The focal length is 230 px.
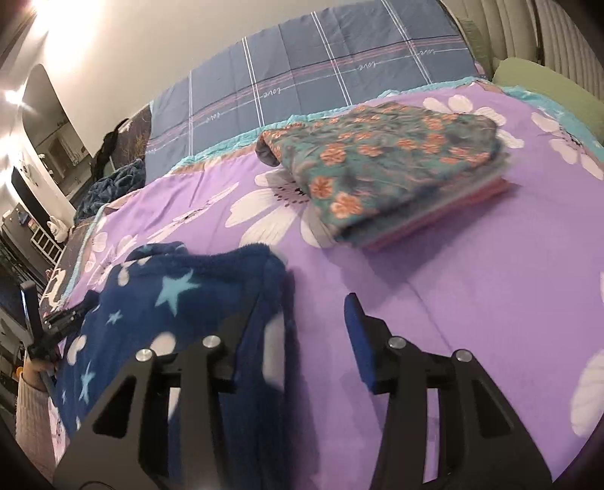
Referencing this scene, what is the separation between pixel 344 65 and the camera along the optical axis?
2.196 ft

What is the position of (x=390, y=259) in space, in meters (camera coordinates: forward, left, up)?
(0.181, -0.071, -0.016)

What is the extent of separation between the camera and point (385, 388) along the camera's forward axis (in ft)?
0.21

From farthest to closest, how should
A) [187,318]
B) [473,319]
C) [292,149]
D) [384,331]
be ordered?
1. [292,149]
2. [187,318]
3. [473,319]
4. [384,331]

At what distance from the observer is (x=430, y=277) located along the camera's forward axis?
156 mm

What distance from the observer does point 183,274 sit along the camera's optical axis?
20.1 centimetres

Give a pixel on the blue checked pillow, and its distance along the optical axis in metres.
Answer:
[321,75], 0.691 metres

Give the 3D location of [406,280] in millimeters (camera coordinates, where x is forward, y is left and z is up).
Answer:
(162, -78, -31)

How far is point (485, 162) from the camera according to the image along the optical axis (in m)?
0.17

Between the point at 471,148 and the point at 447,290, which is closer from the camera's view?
the point at 447,290

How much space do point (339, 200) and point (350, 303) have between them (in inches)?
2.85

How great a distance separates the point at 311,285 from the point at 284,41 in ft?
3.13

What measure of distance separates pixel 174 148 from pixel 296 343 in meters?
0.97

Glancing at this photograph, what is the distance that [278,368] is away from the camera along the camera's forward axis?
12.6cm

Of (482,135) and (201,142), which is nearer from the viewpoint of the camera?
(482,135)

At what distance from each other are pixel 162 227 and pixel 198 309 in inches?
18.58

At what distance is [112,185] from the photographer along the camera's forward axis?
0.90 meters

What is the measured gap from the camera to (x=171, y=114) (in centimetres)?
83.2
